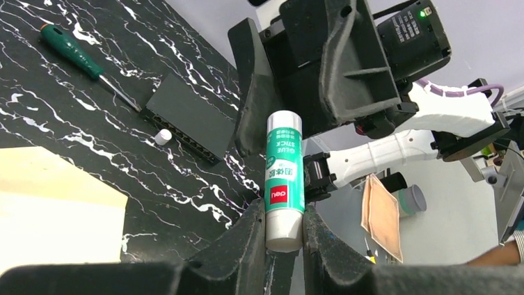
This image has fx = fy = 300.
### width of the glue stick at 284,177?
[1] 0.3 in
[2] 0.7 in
2

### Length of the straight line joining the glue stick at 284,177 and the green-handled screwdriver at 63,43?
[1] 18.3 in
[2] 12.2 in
1

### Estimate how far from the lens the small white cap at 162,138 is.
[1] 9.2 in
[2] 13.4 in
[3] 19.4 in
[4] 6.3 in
3

